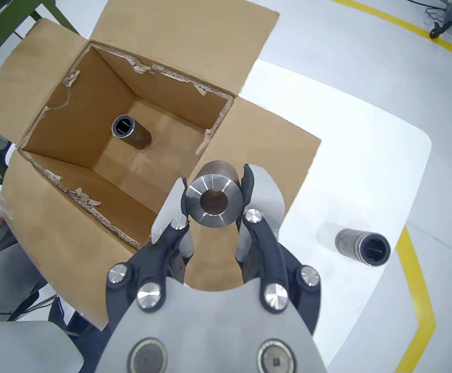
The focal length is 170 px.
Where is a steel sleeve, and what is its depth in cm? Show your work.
Location: (213, 205)
Edge pixels: (185, 201), (239, 188)
Size in the image = √((239 - 185)² + (201 - 188)²) = 56 px
Real size ≈ 3.4 cm
Depth = focal length · real size / size in the image = 170 · 3.4 / 56 = 10.3 cm
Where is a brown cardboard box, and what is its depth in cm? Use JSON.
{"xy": [162, 162], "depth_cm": 38.0}
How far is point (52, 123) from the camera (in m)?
0.287
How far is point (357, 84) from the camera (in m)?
1.029
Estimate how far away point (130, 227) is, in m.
0.236
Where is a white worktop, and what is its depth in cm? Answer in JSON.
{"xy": [348, 188], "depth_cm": 32.1}
